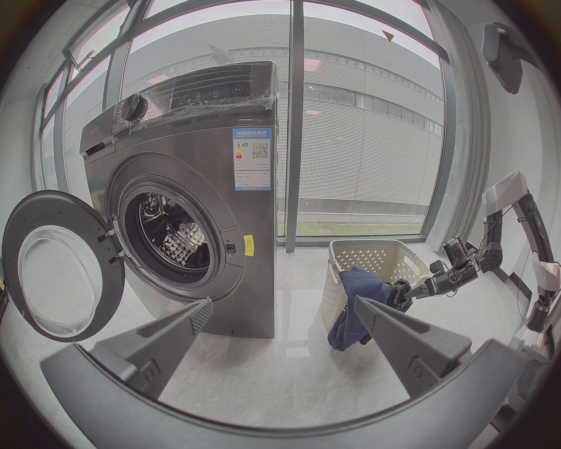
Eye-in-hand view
> Which is closer to the camera if you compare the drum at (170, 234) and the spot at pixel (235, 288)?
The spot at pixel (235, 288).
> Which is closer to the camera if you compare the spot at pixel (405, 214) and the spot at pixel (209, 100)?
The spot at pixel (209, 100).
> Which is closer to the camera if you compare the spot at pixel (313, 189) and the spot at pixel (371, 269)?
The spot at pixel (371, 269).
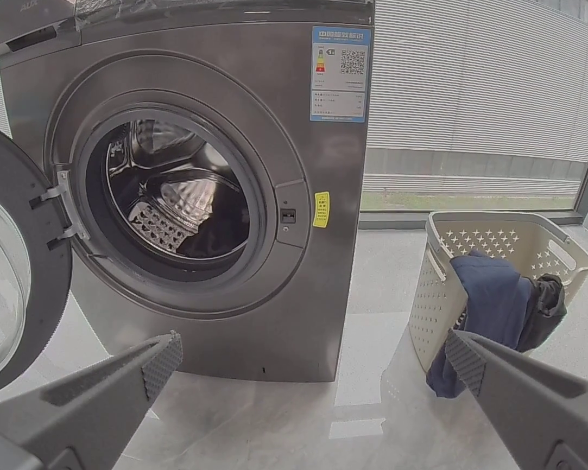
> Which is closer to the camera if you compare the spot at pixel (484, 71) and the metal drum at (179, 203)?
The metal drum at (179, 203).
> Which is closer to the camera if you compare the spot at pixel (170, 205) and the spot at pixel (391, 242)?
The spot at pixel (170, 205).
> Which is closer to the camera if you compare the spot at pixel (98, 46) and the spot at pixel (410, 237)?
The spot at pixel (98, 46).
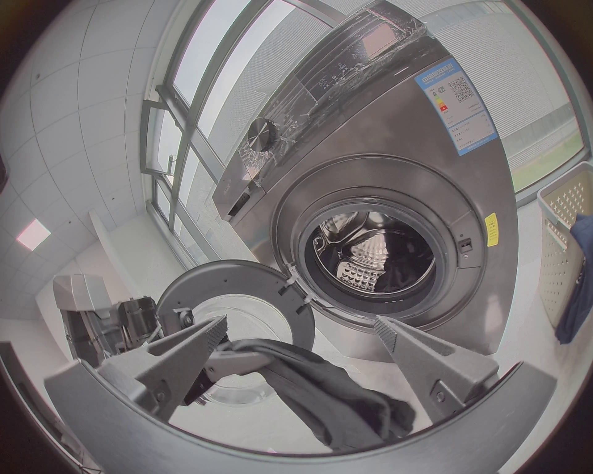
> Which is closer to the camera if you compare the spot at pixel (422, 183) and the spot at pixel (295, 283)?
The spot at pixel (422, 183).
> Which is closer to the camera if you compare the spot at pixel (346, 301) and the spot at pixel (379, 231)?
The spot at pixel (346, 301).
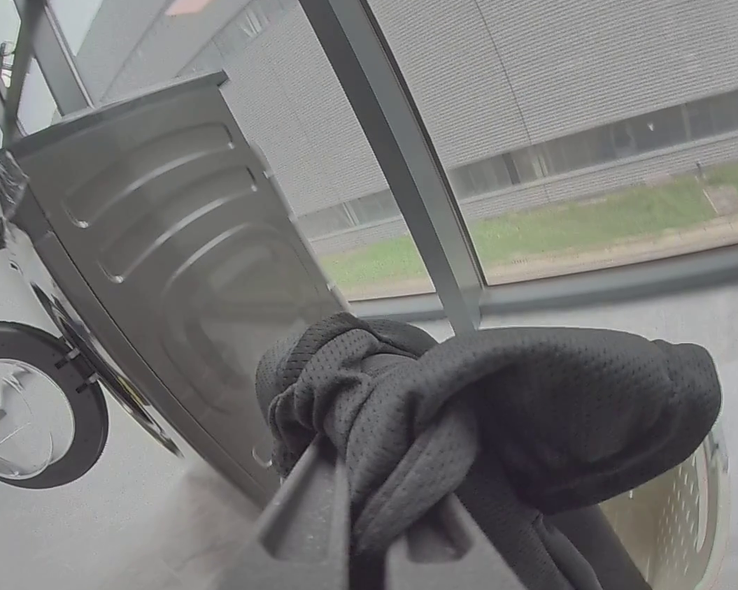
> Which is closer to the camera if you compare the spot at pixel (619, 319) and the spot at pixel (128, 301)?
The spot at pixel (128, 301).
> Which is closer to the camera if you compare the spot at pixel (62, 36) and the spot at pixel (461, 304)?
The spot at pixel (461, 304).
